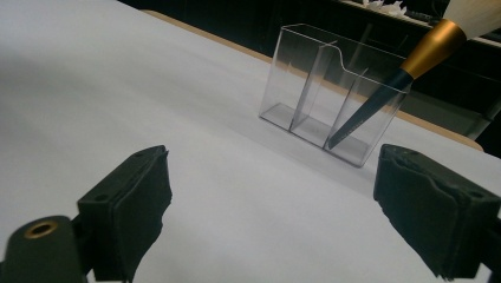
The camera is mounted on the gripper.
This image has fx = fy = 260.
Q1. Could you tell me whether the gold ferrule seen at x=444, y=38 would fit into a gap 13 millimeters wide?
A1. Nope.

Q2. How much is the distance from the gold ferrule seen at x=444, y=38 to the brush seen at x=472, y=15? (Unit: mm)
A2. 20 millimeters.

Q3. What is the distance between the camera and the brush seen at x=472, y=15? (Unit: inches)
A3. 7.6 inches.

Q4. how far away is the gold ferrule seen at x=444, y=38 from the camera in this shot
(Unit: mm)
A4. 207 millimeters.

